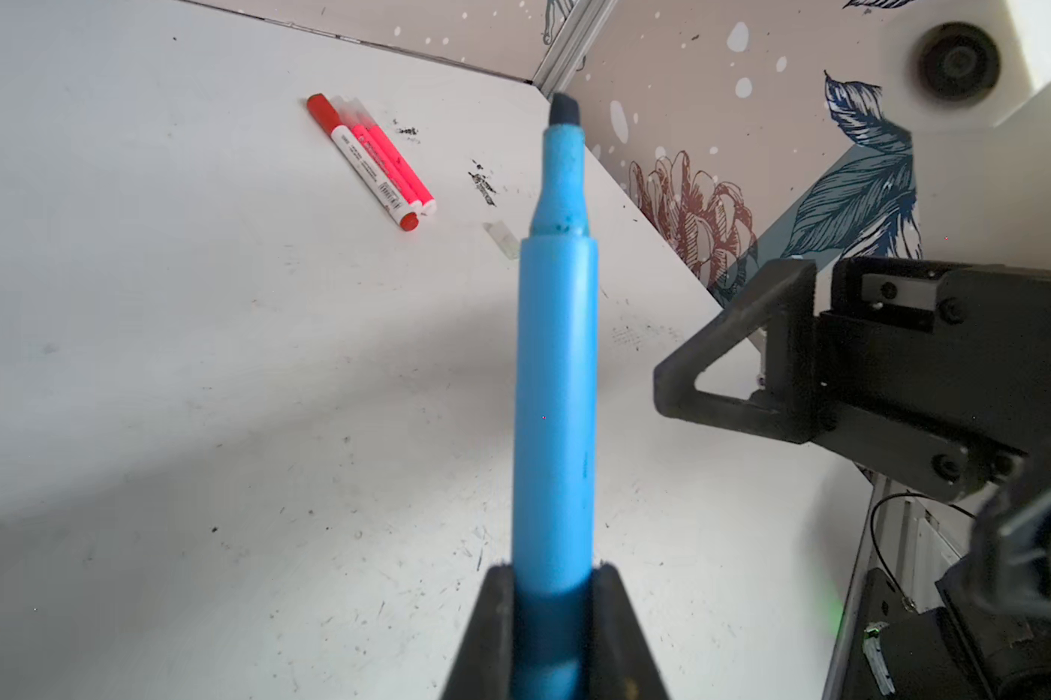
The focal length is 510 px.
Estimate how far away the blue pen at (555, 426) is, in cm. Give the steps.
Physical span ≈ 1.4 cm
Opposite edges: (515, 425), (594, 427)
Span in pixels = √((594 − 515)² + (427 − 425)²) = 79 px
Depth = focal length × physical span / span in pixels = 510 × 1.4 / 79 = 9.0 cm
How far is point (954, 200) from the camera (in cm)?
15.4
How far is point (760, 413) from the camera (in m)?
0.180
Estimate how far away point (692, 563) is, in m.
0.365
